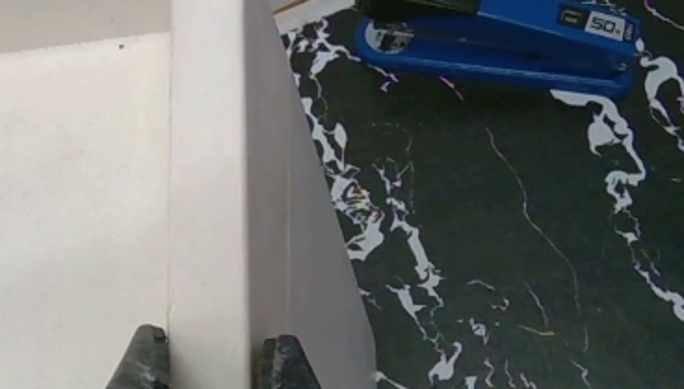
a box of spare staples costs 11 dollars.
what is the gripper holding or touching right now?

its fingers are on either side of the white box's wall, but i can't tell if they're actually touching it.

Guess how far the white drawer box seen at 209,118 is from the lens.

14.1 cm

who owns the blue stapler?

i can't tell who owns it from a photo.

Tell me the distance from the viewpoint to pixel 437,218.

43.6 cm

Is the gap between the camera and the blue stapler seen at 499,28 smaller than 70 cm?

yes

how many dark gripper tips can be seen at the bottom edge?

two

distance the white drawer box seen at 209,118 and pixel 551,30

33.0 cm

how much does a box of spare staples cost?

a box of spare staples costs 11 dollars.

